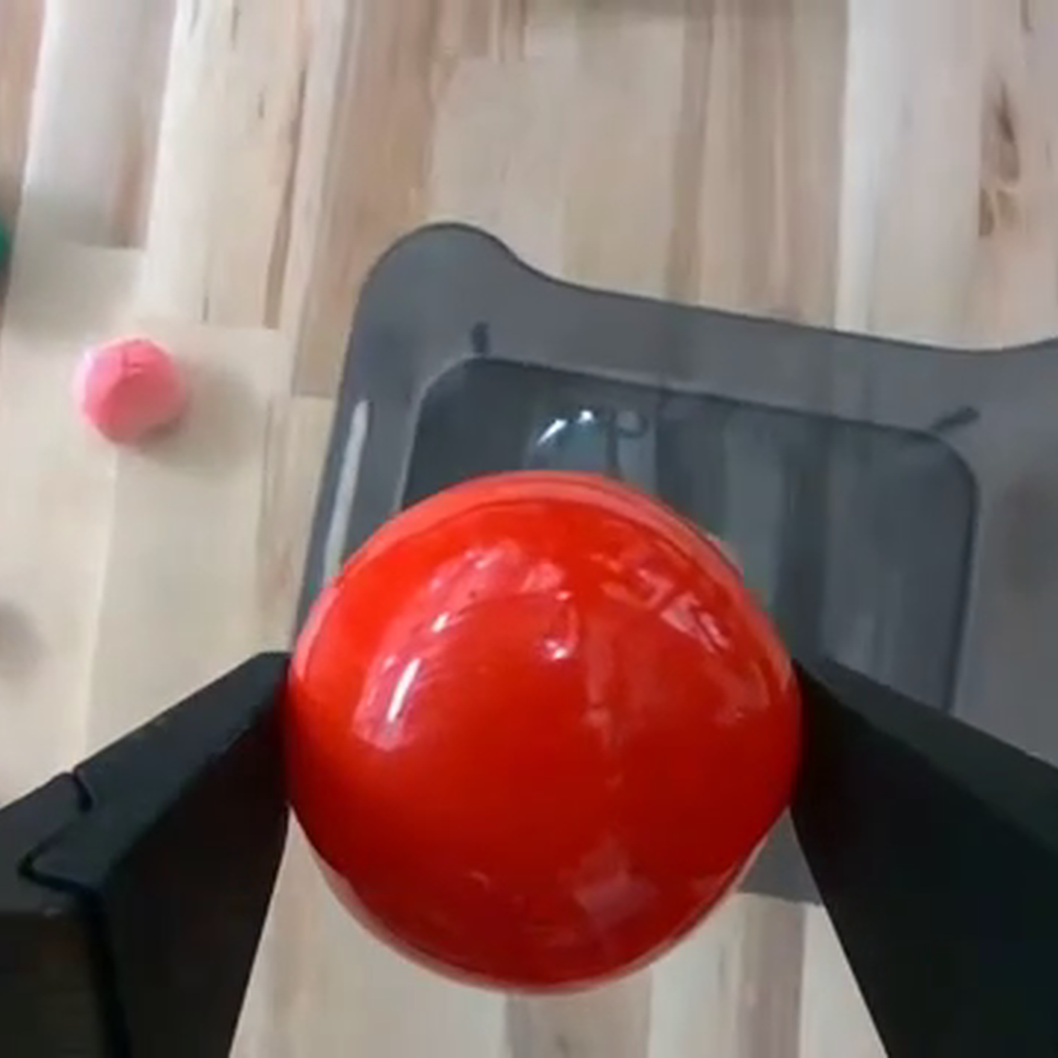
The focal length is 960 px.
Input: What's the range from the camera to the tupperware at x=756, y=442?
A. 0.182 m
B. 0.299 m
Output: B.
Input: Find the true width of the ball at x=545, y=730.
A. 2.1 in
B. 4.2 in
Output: A.
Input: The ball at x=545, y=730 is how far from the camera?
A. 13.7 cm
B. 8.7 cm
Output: B.
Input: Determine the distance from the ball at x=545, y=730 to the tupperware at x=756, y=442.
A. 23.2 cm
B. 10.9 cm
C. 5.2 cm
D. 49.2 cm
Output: A.
